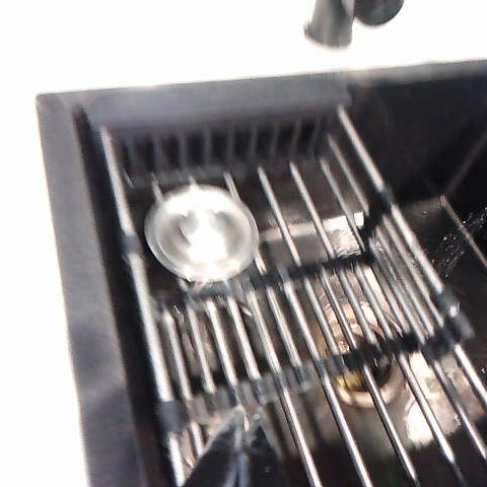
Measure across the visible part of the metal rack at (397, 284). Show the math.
Real size ≈ 19.3 cm
Opposite edges: (147, 346), (440, 280)
Size in pixels = √((440 - 147)² + (346 - 280)²) = 300 px
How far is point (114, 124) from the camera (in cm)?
32.9
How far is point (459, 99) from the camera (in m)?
0.479
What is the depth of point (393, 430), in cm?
31.9
